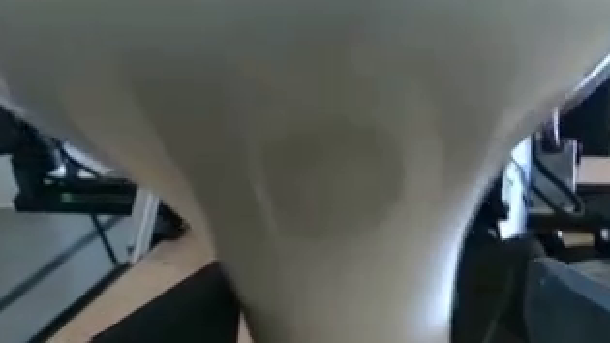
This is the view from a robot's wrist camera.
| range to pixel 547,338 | 0.094 m. |
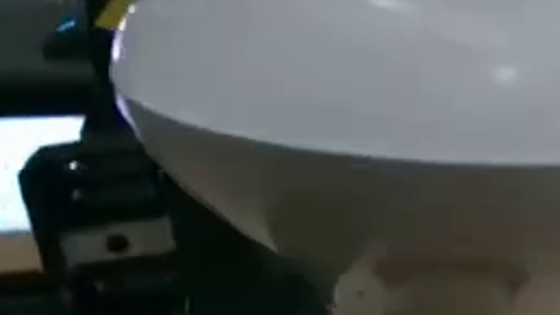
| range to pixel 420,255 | 0.077 m. |
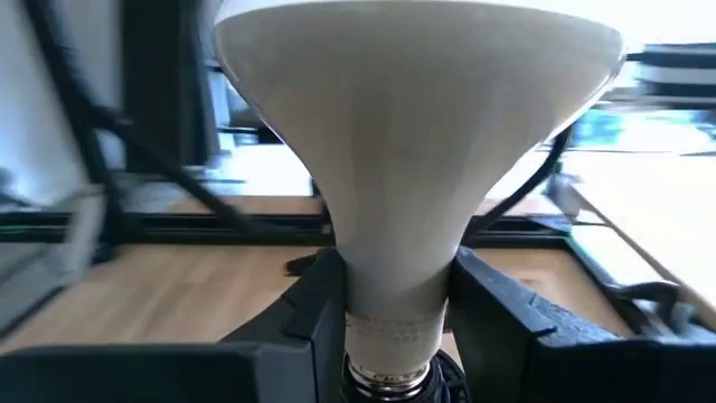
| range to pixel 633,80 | 1.851 m. |
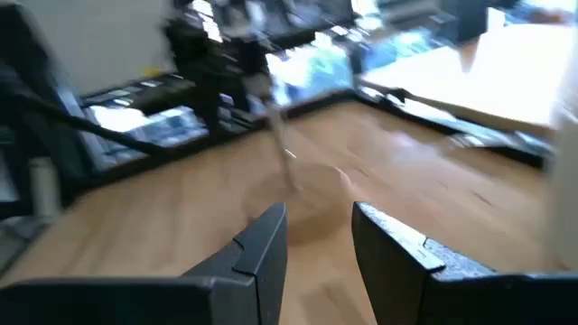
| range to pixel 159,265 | 0.368 m. |
